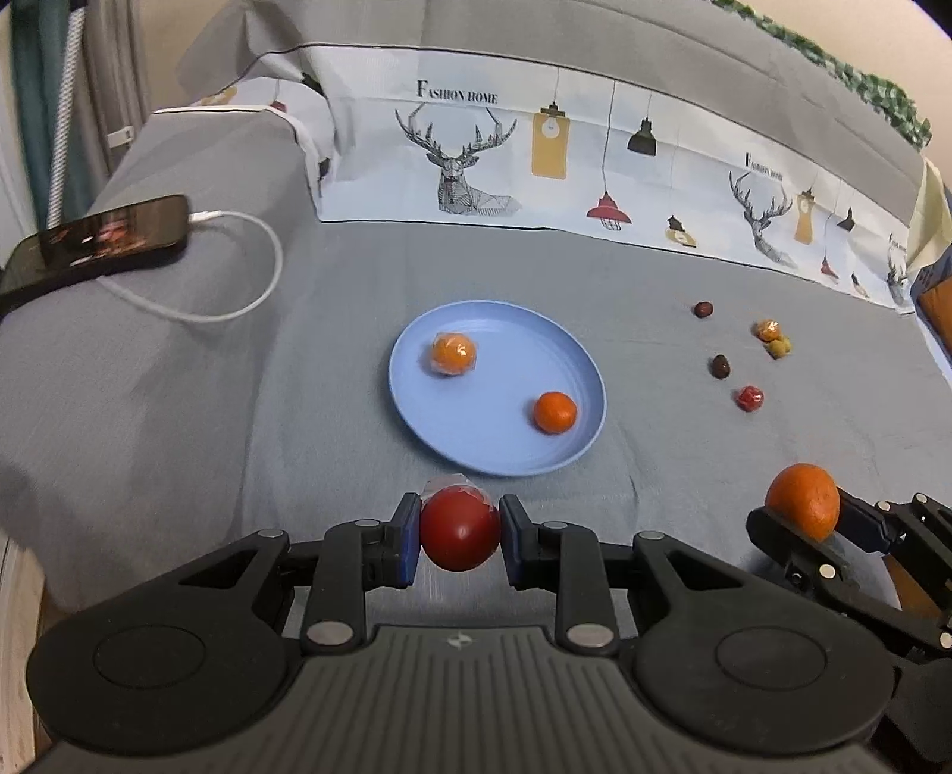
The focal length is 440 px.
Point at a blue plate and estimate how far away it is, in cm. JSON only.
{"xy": [476, 441], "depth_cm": 37.9}
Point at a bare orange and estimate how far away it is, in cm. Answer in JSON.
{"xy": [555, 412], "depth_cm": 38.3}
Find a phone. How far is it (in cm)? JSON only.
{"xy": [102, 239], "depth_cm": 22.3}
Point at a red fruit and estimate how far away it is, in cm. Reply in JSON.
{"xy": [460, 527], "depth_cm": 12.2}
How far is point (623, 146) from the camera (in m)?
0.63
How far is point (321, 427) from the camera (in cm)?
36.8
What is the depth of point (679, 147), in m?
0.63
